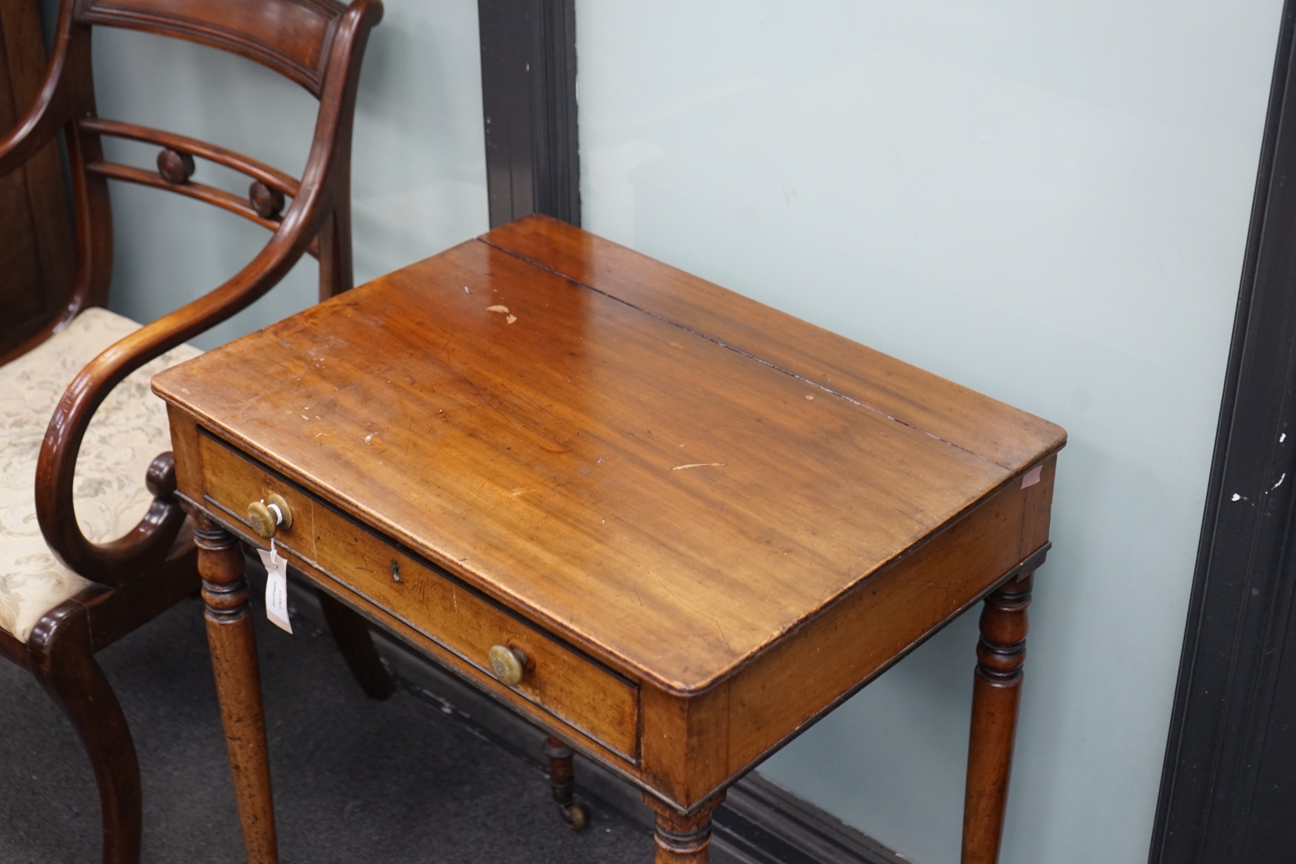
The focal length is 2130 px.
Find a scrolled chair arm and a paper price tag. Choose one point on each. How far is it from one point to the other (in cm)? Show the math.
Scrolled chair arm: pixel (113, 373), depth ≈ 207.3 cm
Paper price tag: pixel (276, 587), depth ≈ 194.8 cm
Offset across the image ≈ 26.8 cm
Depth offset = 207.3 − 194.8 = 12.5 cm
Total distance = √(offset across the image² + depth offset²) = √(26.8² + 12.5²) = 29.6 cm
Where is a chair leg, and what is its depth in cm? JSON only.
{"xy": [356, 646], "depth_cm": 259.6}
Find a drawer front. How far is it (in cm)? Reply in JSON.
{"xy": [432, 601], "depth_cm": 178.6}
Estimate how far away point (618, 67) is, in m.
2.170
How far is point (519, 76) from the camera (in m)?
2.221
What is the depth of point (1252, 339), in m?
1.808
